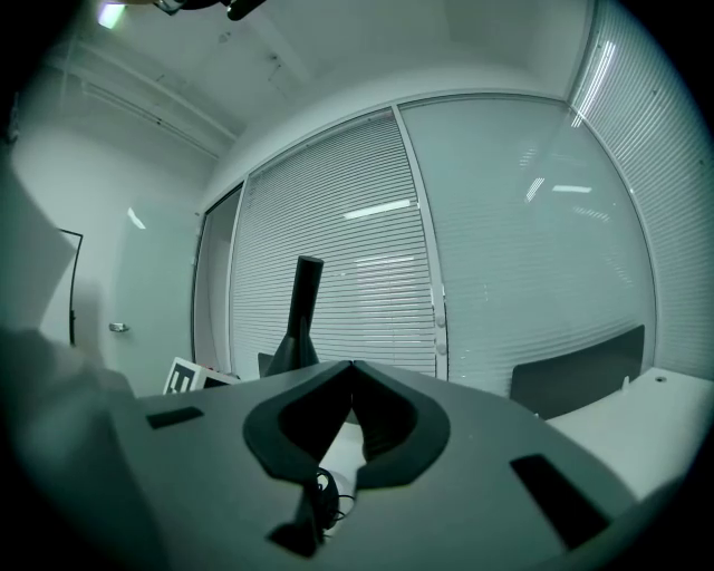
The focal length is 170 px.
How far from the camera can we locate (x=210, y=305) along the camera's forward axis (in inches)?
62.98

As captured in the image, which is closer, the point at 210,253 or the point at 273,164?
the point at 273,164

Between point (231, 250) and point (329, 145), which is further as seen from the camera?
point (231, 250)

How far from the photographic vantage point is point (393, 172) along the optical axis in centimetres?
67.7

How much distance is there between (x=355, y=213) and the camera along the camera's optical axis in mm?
718

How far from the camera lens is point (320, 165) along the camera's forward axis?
0.85m

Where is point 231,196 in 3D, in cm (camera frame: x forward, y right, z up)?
(128.7, -120.3, 81.8)

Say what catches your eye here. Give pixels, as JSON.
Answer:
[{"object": "lamp", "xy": [298, 317]}]

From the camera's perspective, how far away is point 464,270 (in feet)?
1.72

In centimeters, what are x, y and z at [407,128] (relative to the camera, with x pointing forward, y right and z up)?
(67.5, 26.1, 79.7)

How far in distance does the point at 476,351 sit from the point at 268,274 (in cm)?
101.5

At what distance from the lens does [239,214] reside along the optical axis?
3.544 ft

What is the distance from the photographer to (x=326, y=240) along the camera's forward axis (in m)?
0.75

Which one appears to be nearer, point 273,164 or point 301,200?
point 301,200

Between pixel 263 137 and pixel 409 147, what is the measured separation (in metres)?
1.44

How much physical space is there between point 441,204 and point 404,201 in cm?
14.9

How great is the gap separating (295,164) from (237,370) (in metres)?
1.41

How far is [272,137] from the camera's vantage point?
1094mm
